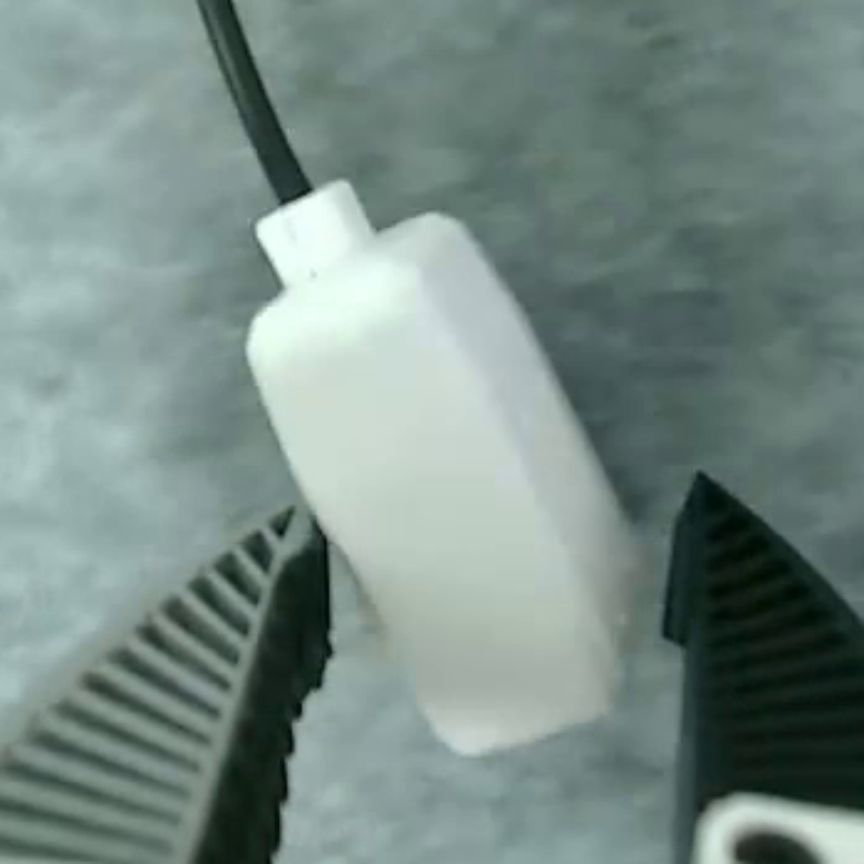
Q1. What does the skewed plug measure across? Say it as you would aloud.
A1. Twenty-eight millimetres

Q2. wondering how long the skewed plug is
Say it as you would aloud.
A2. Sixty millimetres

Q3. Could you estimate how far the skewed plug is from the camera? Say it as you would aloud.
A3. One hundred nine millimetres

